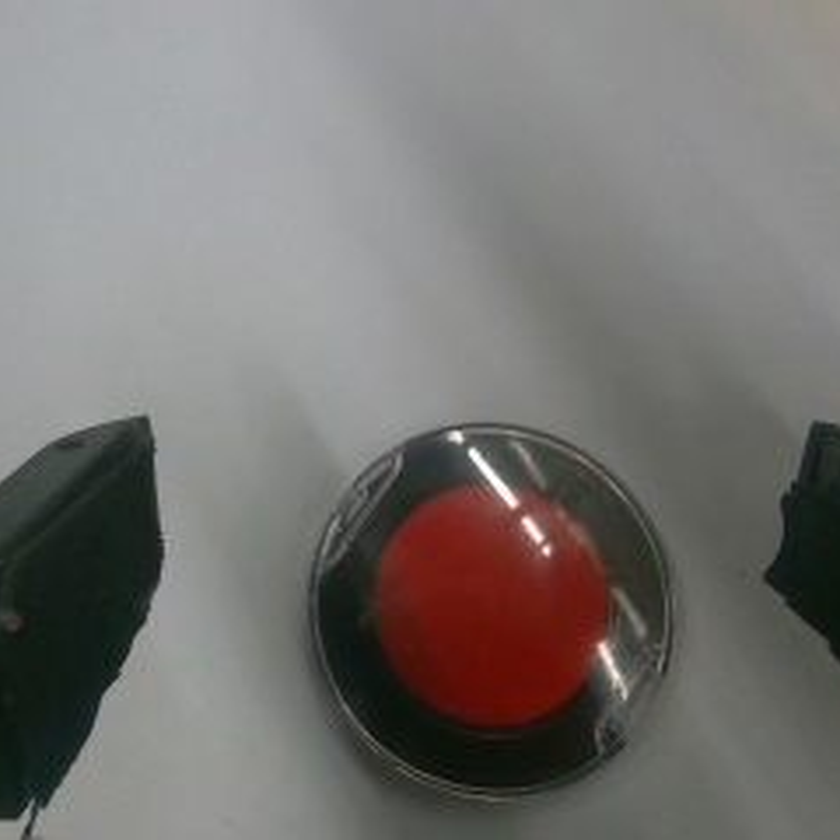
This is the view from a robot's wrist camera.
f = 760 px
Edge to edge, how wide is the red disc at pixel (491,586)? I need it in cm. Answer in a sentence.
The red disc at pixel (491,586) is roughly 3.9 cm across.
